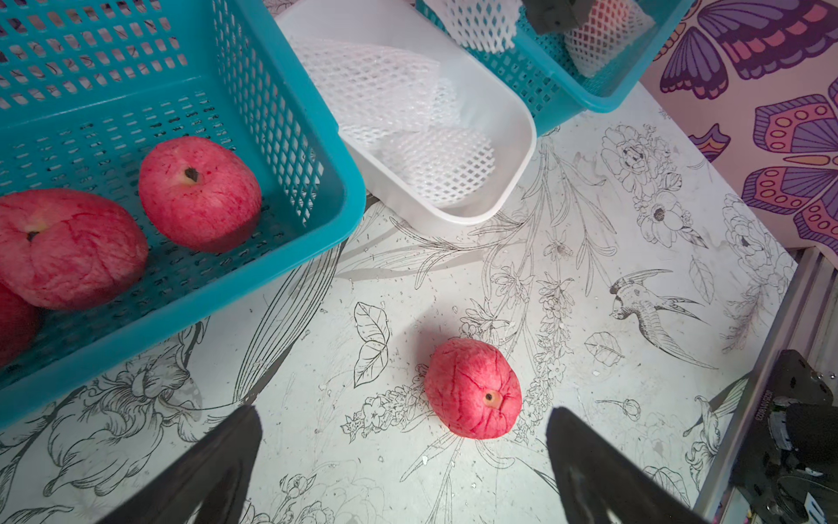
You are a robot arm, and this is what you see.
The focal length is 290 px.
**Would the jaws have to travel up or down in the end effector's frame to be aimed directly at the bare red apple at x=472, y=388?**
down

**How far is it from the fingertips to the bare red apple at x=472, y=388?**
12.4 cm

